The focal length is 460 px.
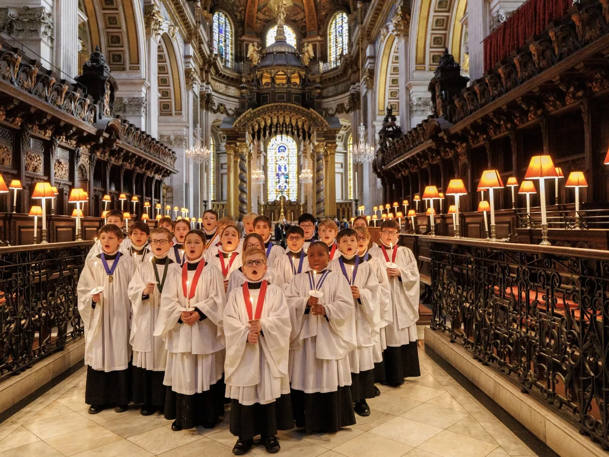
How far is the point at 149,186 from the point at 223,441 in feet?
63.7

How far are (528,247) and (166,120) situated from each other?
82.5ft

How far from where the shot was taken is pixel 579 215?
6.30 m

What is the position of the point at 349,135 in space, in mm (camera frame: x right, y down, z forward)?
(3370, -6995, 35319)

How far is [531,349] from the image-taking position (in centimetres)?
419

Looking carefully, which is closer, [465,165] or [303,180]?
[465,165]

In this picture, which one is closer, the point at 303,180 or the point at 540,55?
the point at 540,55

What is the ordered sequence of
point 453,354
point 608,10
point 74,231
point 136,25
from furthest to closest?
1. point 136,25
2. point 74,231
3. point 608,10
4. point 453,354

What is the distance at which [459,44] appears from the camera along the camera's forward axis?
2030 cm

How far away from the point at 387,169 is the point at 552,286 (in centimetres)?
1903

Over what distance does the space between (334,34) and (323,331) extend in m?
35.8

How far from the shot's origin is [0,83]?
8.33 meters

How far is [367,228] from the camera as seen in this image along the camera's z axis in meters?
5.12

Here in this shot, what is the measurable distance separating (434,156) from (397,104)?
11986 mm

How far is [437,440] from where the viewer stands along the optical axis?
12.7 feet

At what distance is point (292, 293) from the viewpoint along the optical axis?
13.1ft

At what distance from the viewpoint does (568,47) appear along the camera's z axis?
26.4 ft

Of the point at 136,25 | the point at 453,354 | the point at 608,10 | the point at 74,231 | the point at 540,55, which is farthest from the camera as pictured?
the point at 136,25

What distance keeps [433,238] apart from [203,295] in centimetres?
354

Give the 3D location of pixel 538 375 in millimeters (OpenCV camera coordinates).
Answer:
(1940, 1224, 3976)

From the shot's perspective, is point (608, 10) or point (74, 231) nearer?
point (608, 10)

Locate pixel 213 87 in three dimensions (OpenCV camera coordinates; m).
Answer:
(-6.67, -10.26, 33.60)

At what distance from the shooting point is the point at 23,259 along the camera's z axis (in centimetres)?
480
